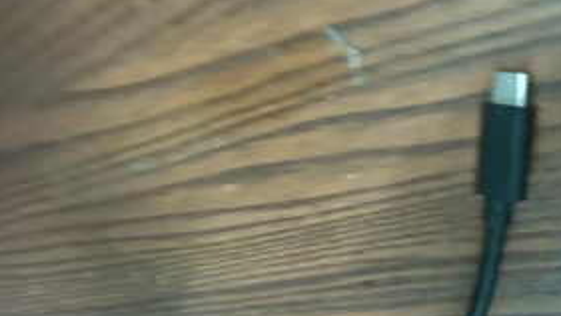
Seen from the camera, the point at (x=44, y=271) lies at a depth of twenty-six centimetres.
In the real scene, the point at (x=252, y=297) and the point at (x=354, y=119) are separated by seven centimetres, point to point.
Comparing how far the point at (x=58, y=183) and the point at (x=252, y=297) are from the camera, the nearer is the point at (x=252, y=297).
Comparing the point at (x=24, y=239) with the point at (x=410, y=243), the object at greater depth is the point at (x=24, y=239).
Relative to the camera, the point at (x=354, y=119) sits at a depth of sixteen centimetres.
